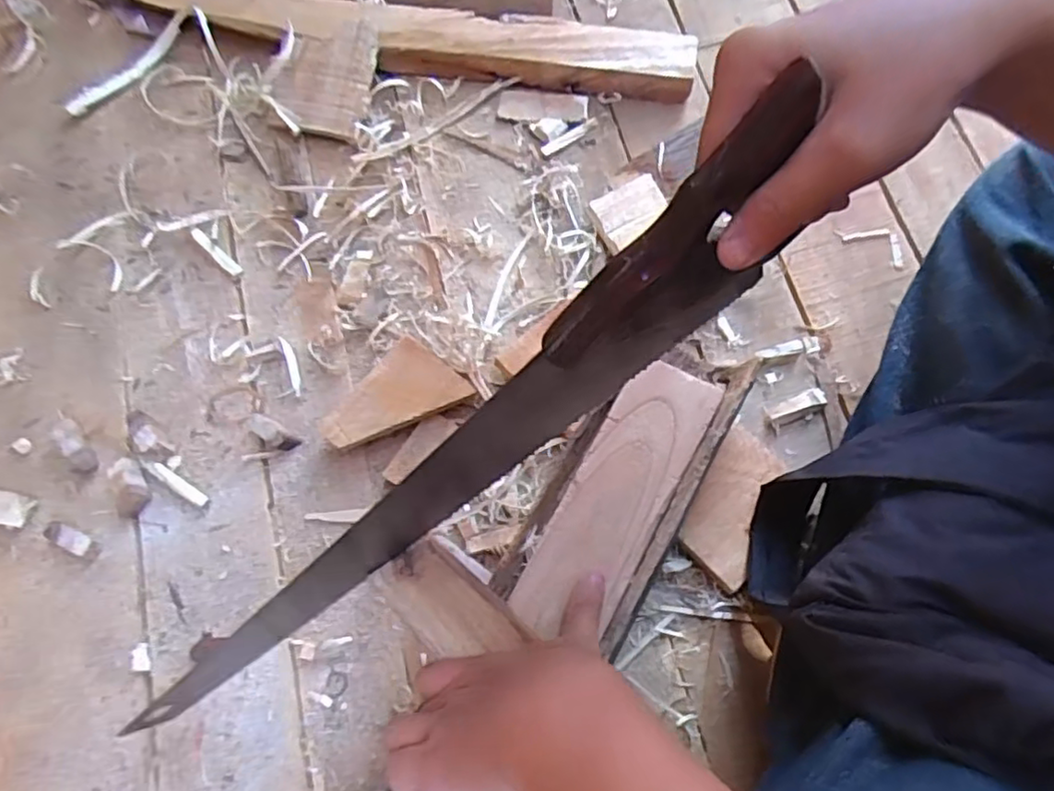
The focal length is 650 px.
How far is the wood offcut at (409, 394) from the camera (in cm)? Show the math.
Edge pixels: (324, 440), (467, 379)
Physical span ≈ 11.1 cm
Apparent span = √((467 − 324)² + (440 − 379)²) = 155 px
Depth = focal length × physical span ÷ apparent span = 650 × 11.1 ÷ 155 = 46.5 cm
